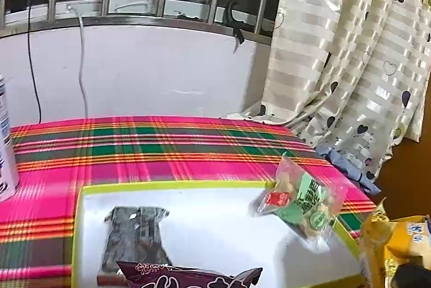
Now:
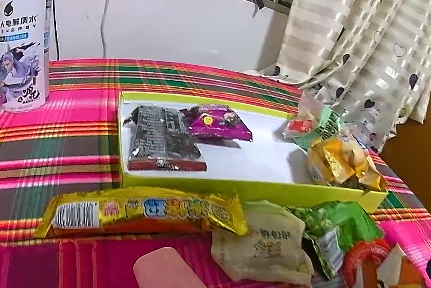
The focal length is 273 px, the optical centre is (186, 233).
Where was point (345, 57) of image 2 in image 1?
[333, 84]
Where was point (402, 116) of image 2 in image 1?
[397, 136]
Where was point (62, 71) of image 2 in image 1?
[37, 141]
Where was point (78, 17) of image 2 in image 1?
[55, 69]
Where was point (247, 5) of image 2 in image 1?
[227, 41]
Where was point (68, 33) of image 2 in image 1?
[47, 85]
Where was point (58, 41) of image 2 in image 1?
[38, 94]
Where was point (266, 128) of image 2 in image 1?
[242, 201]
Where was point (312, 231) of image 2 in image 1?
out of view
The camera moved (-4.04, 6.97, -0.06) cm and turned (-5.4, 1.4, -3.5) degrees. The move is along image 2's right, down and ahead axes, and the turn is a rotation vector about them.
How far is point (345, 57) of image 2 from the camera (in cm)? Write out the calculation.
In image 1: (333, 84)
Lens distortion: too large to triangulate
Depth by eye ≈ 58.0 cm
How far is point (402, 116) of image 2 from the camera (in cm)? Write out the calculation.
In image 1: (397, 136)
Lens distortion: too large to triangulate
Depth by eye ≈ 73.8 cm
